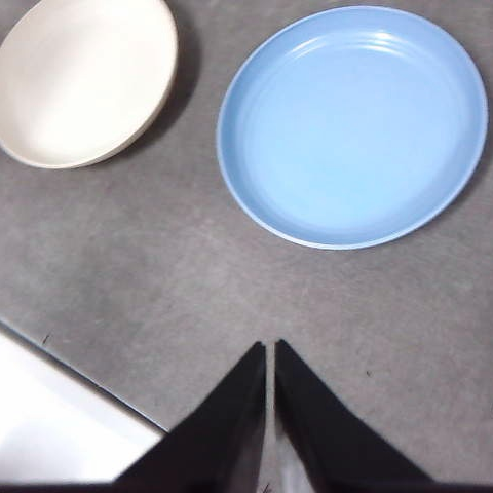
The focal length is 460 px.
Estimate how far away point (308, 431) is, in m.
0.078
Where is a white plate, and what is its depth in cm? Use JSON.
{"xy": [80, 78], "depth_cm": 45.1}
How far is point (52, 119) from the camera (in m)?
0.447
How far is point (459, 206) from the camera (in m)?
0.338
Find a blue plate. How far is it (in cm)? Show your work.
Location: (352, 125)
Edge pixels: (217, 127), (487, 127)
Apparent size = 487 − 217 = 270 px
Real size ≈ 20.1 cm
Depth = focal length × real size / apparent size = 460 × 20.1 / 270 = 34.2 cm
